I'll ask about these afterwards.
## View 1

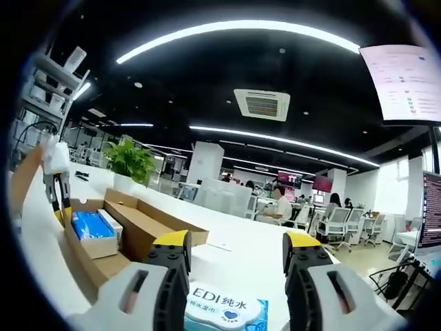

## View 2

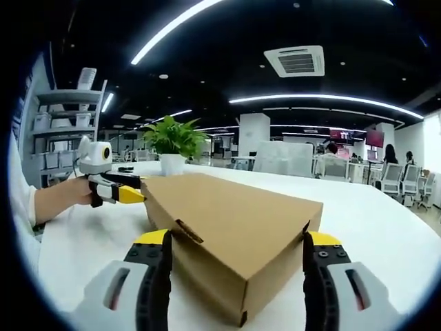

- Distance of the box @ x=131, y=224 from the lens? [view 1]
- 0.25 meters
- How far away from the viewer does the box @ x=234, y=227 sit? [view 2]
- 0.11 meters
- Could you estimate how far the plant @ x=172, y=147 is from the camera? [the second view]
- 0.70 meters
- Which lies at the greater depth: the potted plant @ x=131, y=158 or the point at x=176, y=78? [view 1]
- the point at x=176, y=78
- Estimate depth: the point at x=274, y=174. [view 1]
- 4.45 meters
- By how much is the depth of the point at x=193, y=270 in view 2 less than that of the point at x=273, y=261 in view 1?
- 0.31 meters
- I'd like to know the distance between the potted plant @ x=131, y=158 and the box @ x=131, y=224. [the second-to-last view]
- 0.57 meters
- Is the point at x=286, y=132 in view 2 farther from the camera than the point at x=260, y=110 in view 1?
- yep
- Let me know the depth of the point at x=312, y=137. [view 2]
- 4.97 meters
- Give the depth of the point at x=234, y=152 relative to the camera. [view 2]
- 5.12 meters
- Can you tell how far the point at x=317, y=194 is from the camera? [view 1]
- 2.95 meters
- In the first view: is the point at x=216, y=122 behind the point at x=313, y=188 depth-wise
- yep
